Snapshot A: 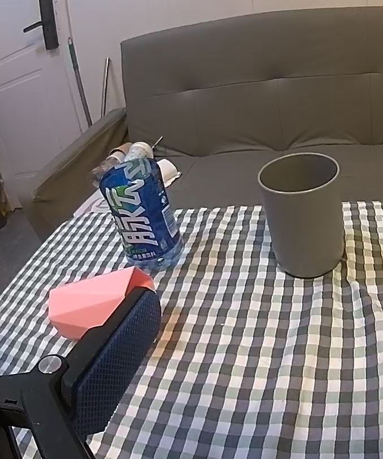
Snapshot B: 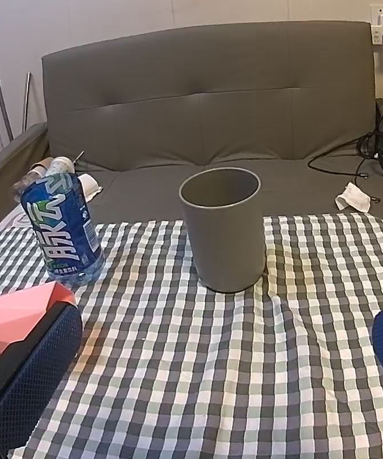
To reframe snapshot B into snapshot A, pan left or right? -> Left
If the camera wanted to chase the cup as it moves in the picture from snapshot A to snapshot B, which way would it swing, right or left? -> Left
